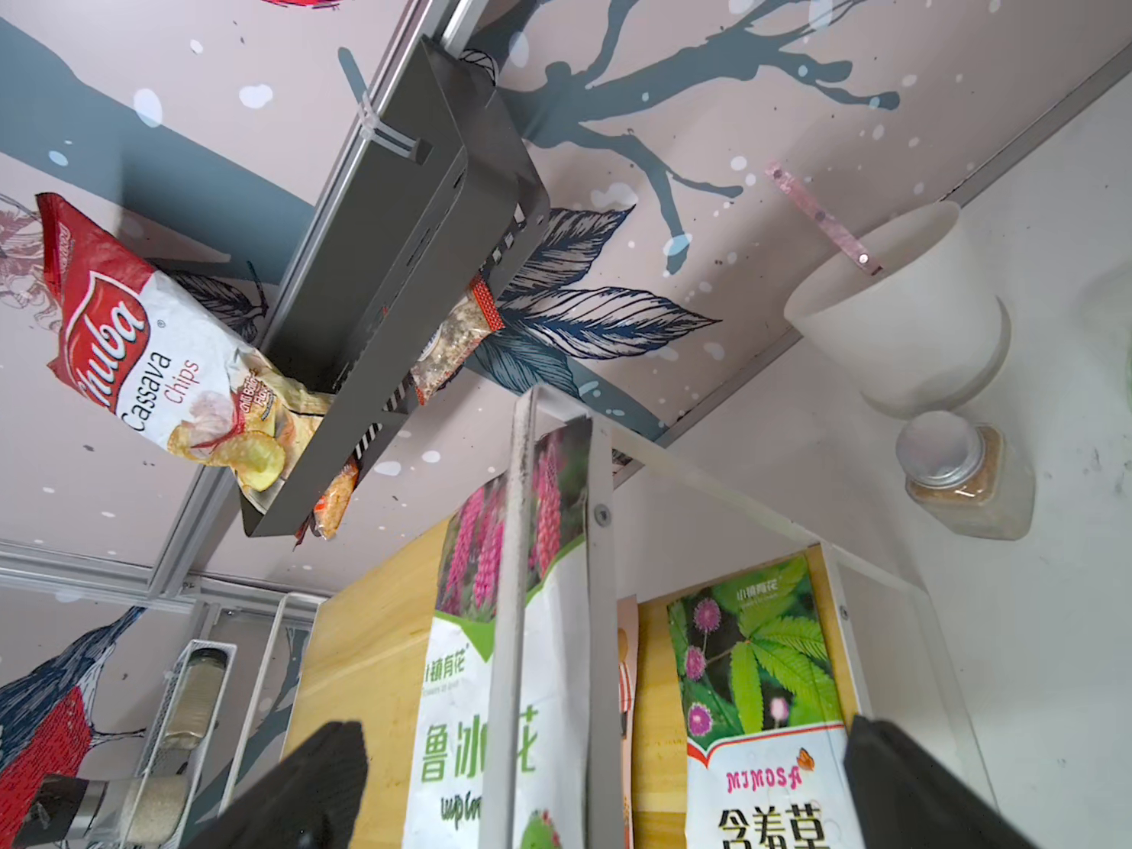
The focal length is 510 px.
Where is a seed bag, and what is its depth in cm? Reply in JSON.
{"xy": [444, 796], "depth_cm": 17.0}
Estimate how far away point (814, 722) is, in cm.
22.9
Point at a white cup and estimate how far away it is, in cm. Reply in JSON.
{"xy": [913, 329], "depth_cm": 33.0}
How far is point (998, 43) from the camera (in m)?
0.424
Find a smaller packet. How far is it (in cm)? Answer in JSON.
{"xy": [470, 322], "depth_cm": 33.4}
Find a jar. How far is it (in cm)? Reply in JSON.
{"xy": [969, 479], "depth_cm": 29.8}
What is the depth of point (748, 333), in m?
0.597
